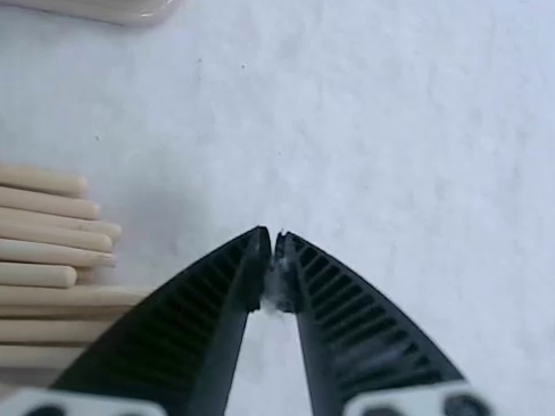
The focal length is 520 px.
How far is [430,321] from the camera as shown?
19.2cm

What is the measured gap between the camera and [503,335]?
0.198 metres

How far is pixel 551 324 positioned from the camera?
0.204 m

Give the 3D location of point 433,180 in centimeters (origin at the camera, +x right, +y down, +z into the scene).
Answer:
(6.3, -1.1, 20.7)

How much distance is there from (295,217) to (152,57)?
3.11 inches

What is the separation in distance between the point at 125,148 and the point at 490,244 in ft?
0.475

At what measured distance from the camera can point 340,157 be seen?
7.75 inches

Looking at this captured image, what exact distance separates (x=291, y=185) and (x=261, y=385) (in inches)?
2.73

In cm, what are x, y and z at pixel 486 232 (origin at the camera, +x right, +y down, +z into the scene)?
(8.4, 1.0, 20.8)

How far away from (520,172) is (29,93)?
0.195 metres

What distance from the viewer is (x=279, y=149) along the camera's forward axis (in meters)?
0.190

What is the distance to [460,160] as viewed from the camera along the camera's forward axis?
21.3 cm

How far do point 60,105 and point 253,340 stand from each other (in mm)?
103

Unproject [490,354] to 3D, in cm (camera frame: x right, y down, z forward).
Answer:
(7.9, 5.4, 19.5)

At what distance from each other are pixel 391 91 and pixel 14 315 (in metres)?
0.158

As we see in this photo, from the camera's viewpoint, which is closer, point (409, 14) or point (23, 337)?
point (23, 337)

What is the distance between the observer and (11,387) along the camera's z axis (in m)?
0.149

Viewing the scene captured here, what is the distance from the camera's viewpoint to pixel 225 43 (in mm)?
198

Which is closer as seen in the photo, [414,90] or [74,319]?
[74,319]

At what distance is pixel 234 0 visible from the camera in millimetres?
205
